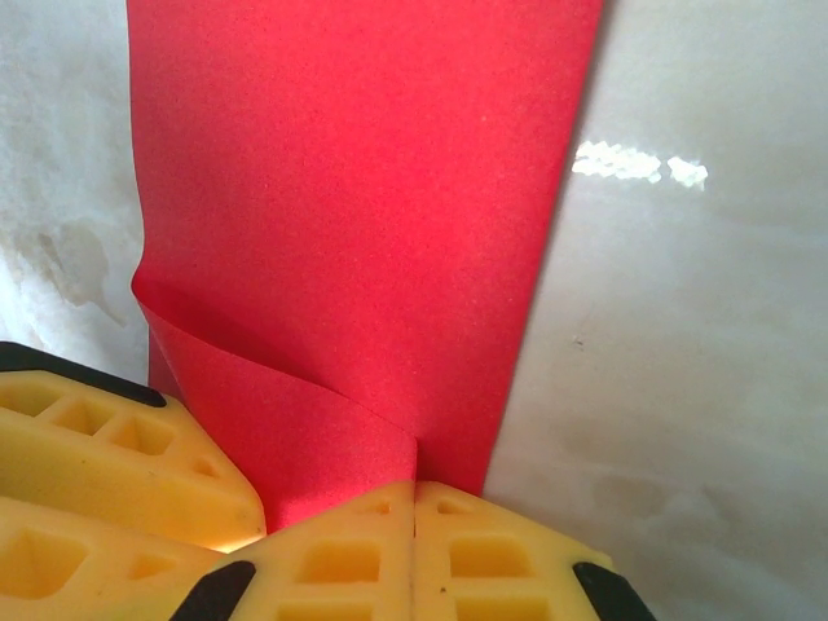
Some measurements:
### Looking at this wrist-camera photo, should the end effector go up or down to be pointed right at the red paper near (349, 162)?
up

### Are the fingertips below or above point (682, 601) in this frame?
above

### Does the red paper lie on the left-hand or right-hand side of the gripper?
left

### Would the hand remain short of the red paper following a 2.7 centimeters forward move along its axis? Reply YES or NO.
NO

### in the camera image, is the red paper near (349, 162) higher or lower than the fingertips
higher

